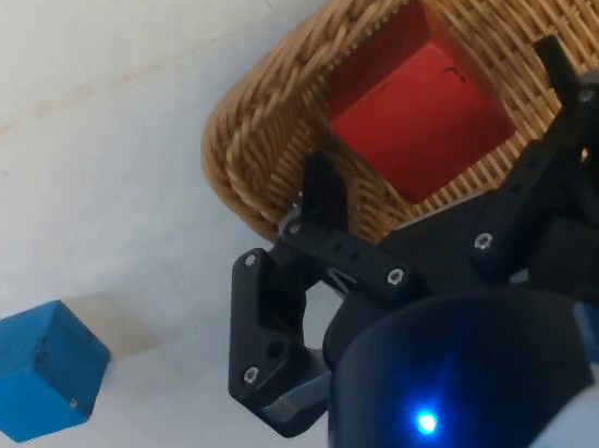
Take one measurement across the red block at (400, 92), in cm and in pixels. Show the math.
Real size ≈ 6.5 cm
Edges: (362, 44), (462, 172)
Size in pixels = √((462 − 362)² + (172 − 44)²) = 162 px
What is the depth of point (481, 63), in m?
0.281
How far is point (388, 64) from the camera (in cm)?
23.1
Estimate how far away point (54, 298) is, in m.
0.372
